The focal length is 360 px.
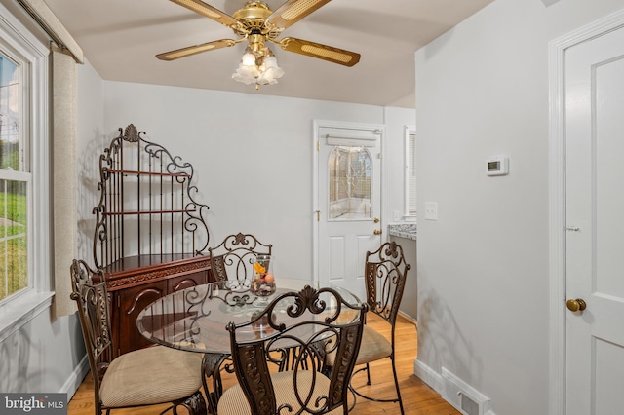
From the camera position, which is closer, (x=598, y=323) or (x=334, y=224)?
(x=598, y=323)

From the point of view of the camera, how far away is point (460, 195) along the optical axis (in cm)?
226

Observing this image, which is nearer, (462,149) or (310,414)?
(310,414)

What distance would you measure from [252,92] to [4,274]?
255cm

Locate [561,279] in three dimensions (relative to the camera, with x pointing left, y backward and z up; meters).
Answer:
(-1.14, -1.65, -0.33)

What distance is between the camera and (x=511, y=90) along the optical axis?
74.9 inches

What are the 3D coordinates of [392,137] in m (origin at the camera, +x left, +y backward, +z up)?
(-0.96, -4.31, 0.83)

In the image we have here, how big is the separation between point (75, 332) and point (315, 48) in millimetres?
2531

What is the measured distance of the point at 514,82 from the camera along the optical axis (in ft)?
6.19

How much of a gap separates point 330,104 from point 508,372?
9.98ft

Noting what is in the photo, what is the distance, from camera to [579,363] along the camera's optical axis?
1.58 metres

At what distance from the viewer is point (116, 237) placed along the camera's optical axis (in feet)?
10.6

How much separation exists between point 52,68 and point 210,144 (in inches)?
60.7

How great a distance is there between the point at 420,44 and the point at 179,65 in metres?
1.88

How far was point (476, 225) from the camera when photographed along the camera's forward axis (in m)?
2.13

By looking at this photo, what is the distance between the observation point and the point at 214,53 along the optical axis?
8.84 feet

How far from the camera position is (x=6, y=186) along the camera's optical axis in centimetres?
188

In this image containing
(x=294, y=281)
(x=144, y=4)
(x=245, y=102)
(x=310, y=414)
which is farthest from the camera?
(x=245, y=102)

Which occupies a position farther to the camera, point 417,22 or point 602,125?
point 417,22

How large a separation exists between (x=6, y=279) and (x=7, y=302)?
120 mm

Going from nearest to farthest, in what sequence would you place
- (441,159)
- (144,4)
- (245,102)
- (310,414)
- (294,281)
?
(310,414), (144,4), (441,159), (294,281), (245,102)

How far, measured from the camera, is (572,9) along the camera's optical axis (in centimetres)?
159

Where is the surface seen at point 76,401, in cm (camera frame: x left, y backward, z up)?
(152, -234, -126)
